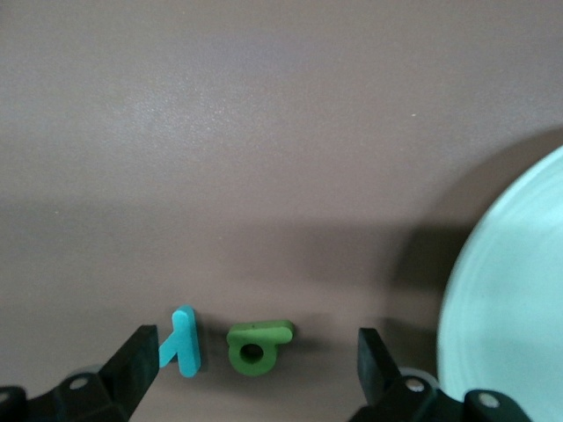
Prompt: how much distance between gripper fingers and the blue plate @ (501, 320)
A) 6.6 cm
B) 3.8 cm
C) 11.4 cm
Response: C) 11.4 cm

